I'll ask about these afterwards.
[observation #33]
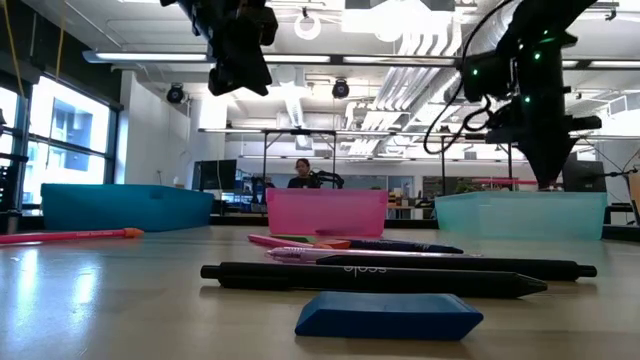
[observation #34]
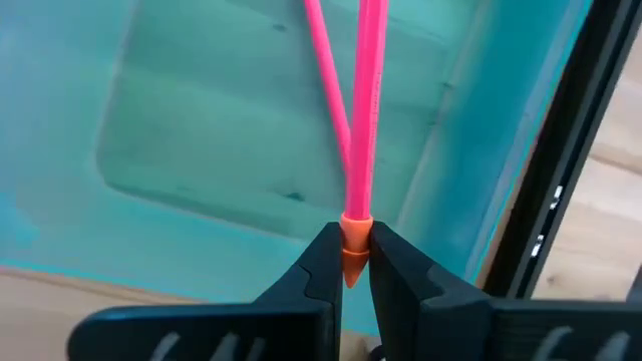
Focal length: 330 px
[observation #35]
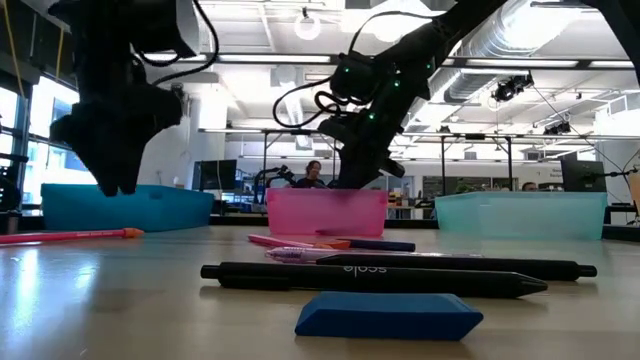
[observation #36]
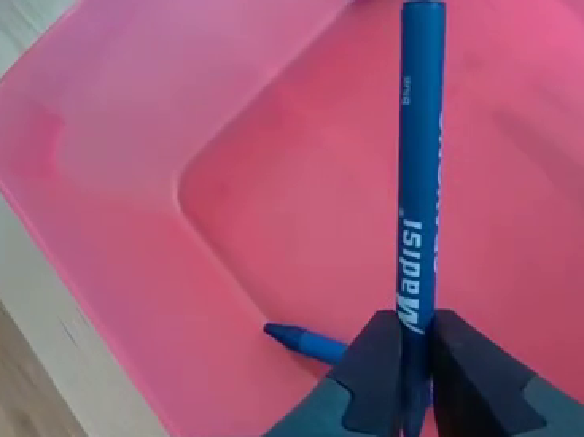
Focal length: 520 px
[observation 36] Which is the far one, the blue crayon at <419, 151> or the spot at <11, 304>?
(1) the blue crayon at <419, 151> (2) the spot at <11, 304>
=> 2
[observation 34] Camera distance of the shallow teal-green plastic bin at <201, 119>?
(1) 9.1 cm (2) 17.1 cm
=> 2
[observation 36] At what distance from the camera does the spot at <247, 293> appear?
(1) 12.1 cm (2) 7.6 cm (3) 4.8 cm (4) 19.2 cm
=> 4
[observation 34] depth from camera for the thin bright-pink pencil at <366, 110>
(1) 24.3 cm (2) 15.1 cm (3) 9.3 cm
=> 3
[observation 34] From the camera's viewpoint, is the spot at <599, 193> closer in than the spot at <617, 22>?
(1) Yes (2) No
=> 2
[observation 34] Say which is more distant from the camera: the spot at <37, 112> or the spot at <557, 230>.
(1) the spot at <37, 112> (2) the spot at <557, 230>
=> 2
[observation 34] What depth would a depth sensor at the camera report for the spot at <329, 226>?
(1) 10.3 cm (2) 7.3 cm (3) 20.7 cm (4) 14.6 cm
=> 1
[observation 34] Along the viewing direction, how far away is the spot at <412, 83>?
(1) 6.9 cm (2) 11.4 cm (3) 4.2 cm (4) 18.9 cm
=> 4
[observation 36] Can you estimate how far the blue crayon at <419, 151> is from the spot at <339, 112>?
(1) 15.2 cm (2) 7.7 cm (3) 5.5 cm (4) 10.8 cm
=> 4
